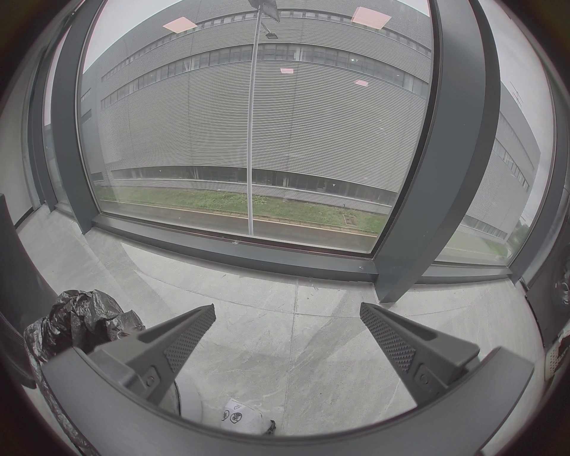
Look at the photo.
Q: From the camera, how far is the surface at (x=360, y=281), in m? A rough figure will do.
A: 0.46
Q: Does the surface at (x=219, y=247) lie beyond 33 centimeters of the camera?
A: yes
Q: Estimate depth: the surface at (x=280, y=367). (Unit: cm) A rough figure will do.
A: 26
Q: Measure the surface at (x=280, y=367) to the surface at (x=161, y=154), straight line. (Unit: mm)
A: 671
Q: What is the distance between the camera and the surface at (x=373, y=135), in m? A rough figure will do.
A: 0.30
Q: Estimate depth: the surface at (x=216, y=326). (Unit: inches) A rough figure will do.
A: 13
